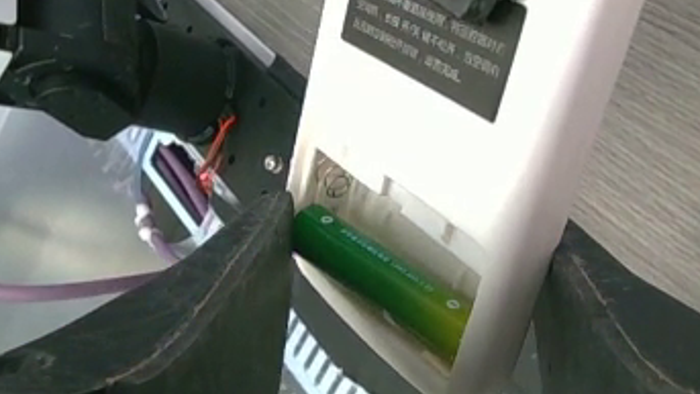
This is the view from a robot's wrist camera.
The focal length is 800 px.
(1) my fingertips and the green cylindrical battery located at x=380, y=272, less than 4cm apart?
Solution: yes
